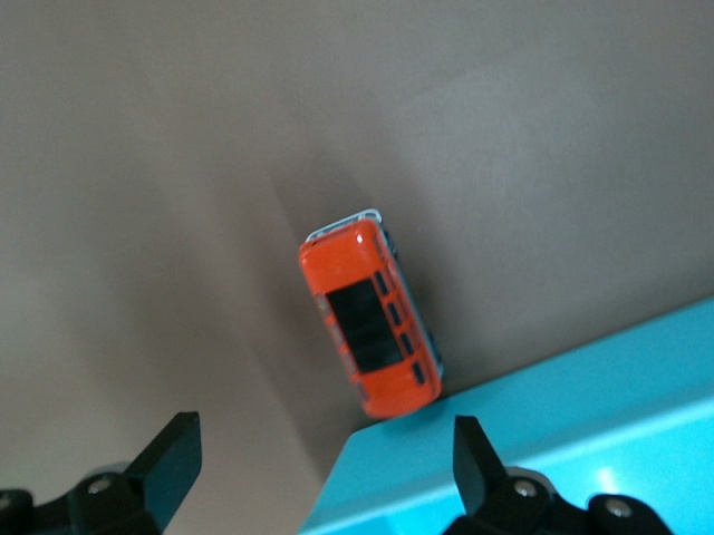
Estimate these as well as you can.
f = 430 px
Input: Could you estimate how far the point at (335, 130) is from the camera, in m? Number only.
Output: 0.261
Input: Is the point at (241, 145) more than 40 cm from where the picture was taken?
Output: Nope
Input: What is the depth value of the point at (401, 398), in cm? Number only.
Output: 23.3
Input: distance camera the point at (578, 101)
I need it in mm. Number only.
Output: 239
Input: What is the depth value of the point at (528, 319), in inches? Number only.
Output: 10.5
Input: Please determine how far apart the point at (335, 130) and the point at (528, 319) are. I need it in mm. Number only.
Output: 166
